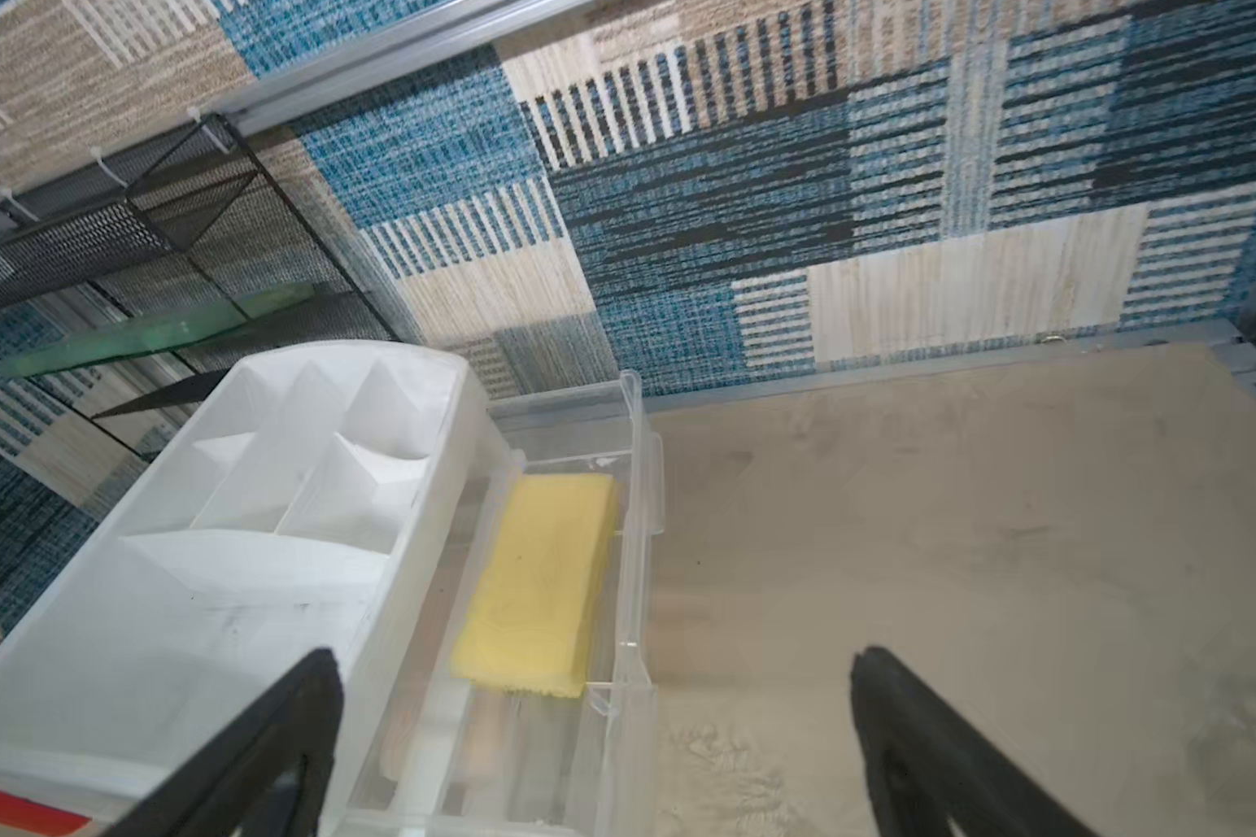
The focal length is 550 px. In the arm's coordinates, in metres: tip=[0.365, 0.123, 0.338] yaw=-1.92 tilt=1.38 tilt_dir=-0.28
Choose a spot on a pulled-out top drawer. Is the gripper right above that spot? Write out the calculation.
Pulled-out top drawer: pixel (633, 567)
Spot straight below the gripper: below the image
Offset right in the image ≈ -0.034 m
Offset up in the image ≈ 0.127 m
Image right, in the arm's axes = (cos(yaw), sin(yaw)) = (cos(-1.92), sin(-1.92)) = (-0.342, -0.940)
Image up, in the arm's axes = (-sin(yaw), cos(yaw)) = (0.940, -0.342)
Move = offset right × image right + offset up × image up = -0.034 × (-0.342, -0.940) + 0.127 × (0.940, -0.342) = (0.131, -0.011) m
New position = tip + move = (0.365, 0.123) + (0.131, -0.011) = (0.496, 0.112) m
Distance to move = √(0.131² + (-0.011)²) = 0.131 m
Lined up (within 0.02 m)? 0.131 ≥ 0.02, so no
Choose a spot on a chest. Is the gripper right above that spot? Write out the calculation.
Chest: pixel (188, 618)
Spot straight below the gripper: below the image
Offset right in the image ≈ -0.291 m
Offset up in the image ≈ 0.123 m
Image right, in the arm's axes = (cos(yaw), sin(yaw)) = (cos(-1.92), sin(-1.92)) = (-0.342, -0.940)
Image up, in the arm's axes = (-sin(yaw), cos(yaw)) = (0.940, -0.342)
Move = offset right × image right + offset up × image up = -0.291 × (-0.342, -0.940) + 0.123 × (0.940, -0.342) = (0.215, 0.231) m
New position = tip + move = (0.365, 0.123) + (0.215, 0.231) = (0.580, 0.354) m
Distance to move = √(0.215² + 0.231²) = 0.316 m
Lined up (within 0.02 m)? 0.316 ≥ 0.02, so no
